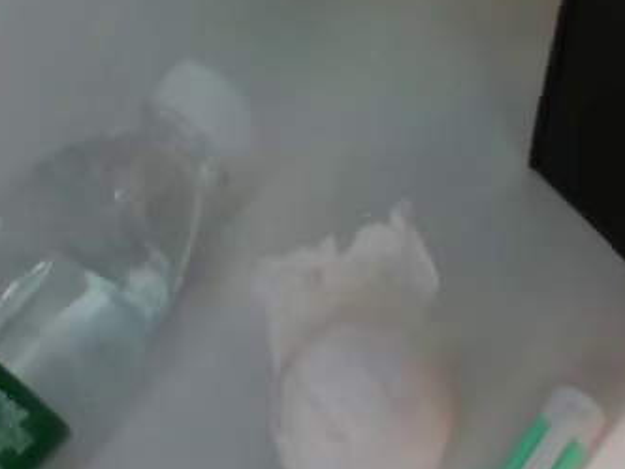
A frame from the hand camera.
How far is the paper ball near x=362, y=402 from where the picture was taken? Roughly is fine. 32cm
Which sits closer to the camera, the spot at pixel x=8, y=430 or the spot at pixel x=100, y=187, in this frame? The spot at pixel x=8, y=430
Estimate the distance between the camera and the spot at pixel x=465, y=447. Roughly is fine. 31cm
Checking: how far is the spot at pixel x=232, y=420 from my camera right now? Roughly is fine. 32cm
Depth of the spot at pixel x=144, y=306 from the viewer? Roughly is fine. 33cm
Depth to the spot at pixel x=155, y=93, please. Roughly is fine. 36cm
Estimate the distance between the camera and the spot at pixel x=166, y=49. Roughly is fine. 36cm
